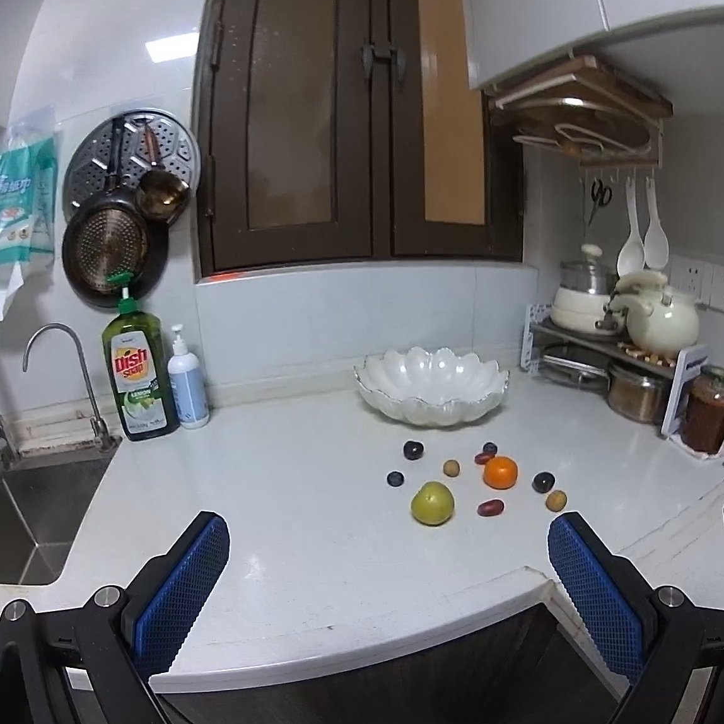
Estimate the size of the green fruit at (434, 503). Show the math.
Real size ≈ 5.0 cm
Edges: (420, 523), (447, 487)
Size in the image = √((447 − 420)² + (523 − 487)²) = 45 px
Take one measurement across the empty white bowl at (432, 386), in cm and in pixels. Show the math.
Real size ≈ 27.4 cm
Edges: (358, 385), (506, 389)
Size in the image = √((506 − 358)² + (389 − 385)²) = 148 px
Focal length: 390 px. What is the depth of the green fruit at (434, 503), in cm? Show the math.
Distance = focal length × real size / size in the image = 390 × 5.0 / 45 = 43.3 cm
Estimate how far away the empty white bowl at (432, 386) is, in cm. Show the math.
Distance = focal length × real size / size in the image = 390 × 27.4 / 148 = 72.2 cm
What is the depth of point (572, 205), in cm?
82.8
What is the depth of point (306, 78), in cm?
59.8
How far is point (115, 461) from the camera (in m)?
0.531
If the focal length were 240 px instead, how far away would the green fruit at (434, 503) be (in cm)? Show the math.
Distance = focal length × real size / size in the image = 240 × 5.0 / 45 = 26.7 cm
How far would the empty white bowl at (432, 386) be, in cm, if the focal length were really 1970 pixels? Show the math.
Distance = focal length × real size / size in the image = 1970 × 27.4 / 148 = 364.7 cm
